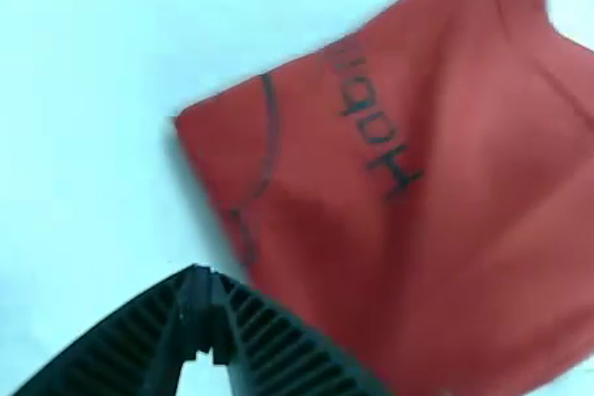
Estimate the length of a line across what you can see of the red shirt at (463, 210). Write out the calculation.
Physical size ≈ 14.2 cm
Endpoints: (368, 22), (550, 380)
Size in pixels = √((550 − 368)² + (380 − 22)²) = 402 px
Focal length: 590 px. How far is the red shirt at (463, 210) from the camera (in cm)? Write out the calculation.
Distance = focal length × physical size / size in pixels = 590 × 14.2 / 402 = 20.8 cm
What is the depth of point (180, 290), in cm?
12.4
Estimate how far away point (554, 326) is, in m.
0.193
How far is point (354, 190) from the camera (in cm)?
20.9
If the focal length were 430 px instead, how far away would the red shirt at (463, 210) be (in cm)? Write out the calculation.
Distance = focal length × physical size / size in pixels = 430 × 14.2 / 402 = 15.2 cm
